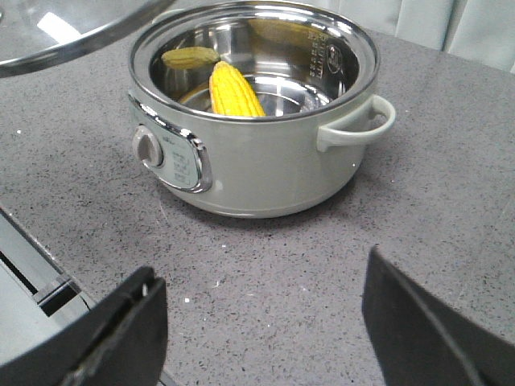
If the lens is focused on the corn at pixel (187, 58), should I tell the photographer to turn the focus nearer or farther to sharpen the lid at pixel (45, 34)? nearer
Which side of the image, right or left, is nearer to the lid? left
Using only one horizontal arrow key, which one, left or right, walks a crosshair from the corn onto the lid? left
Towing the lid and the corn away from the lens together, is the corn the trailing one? no
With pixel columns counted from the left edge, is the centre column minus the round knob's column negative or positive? positive
